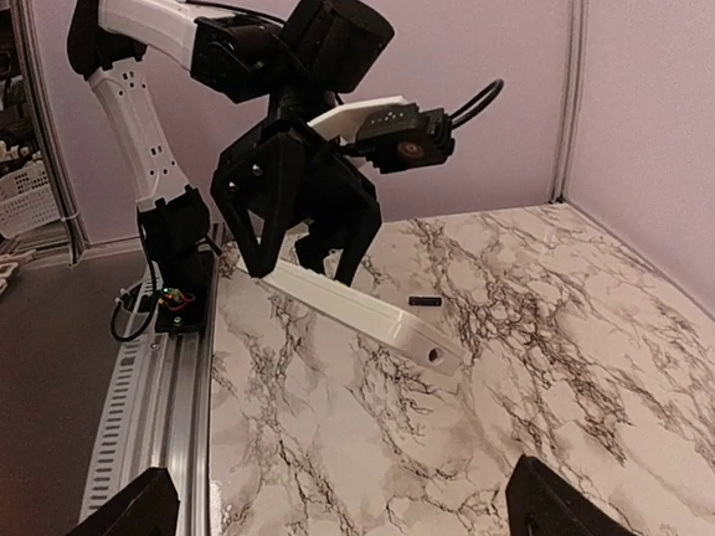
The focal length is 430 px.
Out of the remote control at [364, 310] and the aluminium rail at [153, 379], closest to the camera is the remote control.
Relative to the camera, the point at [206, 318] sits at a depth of 21.3 inches.
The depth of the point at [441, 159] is 9.5 inches.
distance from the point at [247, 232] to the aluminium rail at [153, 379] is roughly 12.5 inches
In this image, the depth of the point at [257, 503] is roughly 12.7 inches.
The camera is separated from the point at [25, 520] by 10.7 inches.
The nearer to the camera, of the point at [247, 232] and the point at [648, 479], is the point at [247, 232].
